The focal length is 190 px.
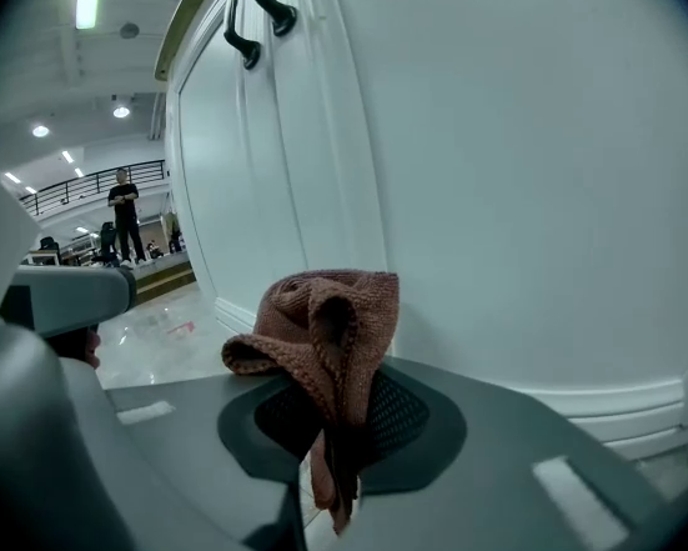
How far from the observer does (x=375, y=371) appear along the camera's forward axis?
9.2 centimetres

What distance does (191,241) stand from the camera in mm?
265

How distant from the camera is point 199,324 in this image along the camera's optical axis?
30.60 inches

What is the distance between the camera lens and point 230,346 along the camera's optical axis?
7.9 cm

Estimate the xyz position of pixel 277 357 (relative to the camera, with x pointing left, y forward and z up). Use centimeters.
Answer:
(2.9, 7.9, -3.7)

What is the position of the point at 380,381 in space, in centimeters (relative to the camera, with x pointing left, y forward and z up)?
(-1.8, 8.9, -5.4)

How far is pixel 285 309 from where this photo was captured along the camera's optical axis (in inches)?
4.00

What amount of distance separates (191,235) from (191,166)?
11.2 centimetres

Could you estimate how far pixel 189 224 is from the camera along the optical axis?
0.804 feet

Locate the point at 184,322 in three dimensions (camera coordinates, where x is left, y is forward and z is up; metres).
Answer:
(0.820, 0.807, -0.256)

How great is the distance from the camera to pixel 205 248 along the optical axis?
0.787 feet

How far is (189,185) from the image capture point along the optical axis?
20.6cm

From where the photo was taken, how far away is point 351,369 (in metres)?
0.09

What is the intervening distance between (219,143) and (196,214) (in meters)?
0.13
